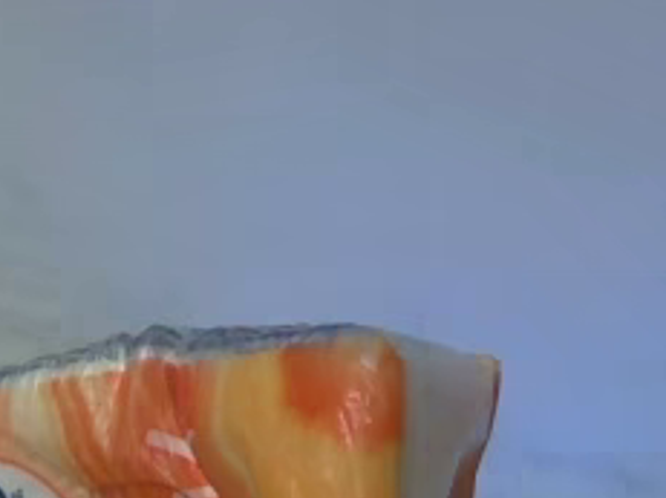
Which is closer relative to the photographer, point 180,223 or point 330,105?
point 330,105

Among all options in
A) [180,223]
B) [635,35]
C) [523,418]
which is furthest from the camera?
[180,223]

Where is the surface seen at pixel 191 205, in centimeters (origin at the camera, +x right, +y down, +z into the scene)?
(-3.0, -0.9, 19.6)

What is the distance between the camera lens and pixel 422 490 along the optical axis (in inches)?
3.24

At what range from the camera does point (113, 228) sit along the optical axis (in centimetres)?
20.8

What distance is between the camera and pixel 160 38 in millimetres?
192

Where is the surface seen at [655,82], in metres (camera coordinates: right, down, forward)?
(0.051, -0.026, 0.150)

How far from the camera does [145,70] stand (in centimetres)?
19.5

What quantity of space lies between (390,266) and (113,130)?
6.9cm

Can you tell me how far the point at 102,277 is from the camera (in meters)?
0.21

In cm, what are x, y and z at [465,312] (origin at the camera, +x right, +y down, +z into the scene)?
(2.5, 1.2, 17.5)

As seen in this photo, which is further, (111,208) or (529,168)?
(111,208)

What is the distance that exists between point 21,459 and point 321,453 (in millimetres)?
44

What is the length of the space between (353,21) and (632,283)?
6.8cm

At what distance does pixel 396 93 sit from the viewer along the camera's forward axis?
0.17m

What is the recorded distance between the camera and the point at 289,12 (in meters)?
0.18

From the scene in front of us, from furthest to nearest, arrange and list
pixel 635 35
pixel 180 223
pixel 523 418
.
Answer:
pixel 180 223 > pixel 523 418 > pixel 635 35

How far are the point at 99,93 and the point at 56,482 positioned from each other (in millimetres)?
116

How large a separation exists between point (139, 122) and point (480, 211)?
3.00 inches

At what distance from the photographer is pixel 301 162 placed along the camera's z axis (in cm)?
18.2

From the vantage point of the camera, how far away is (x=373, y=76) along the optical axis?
0.563 feet

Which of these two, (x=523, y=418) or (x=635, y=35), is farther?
(x=523, y=418)

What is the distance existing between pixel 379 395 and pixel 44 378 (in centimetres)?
4.5
